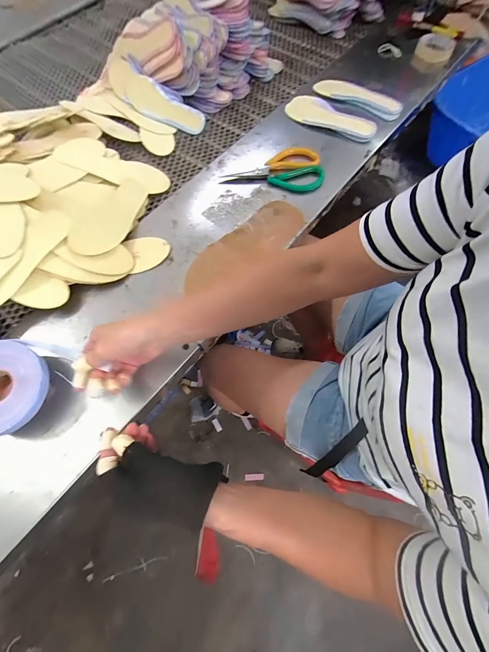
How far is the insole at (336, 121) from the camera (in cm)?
57.0
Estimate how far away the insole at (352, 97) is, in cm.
59.2
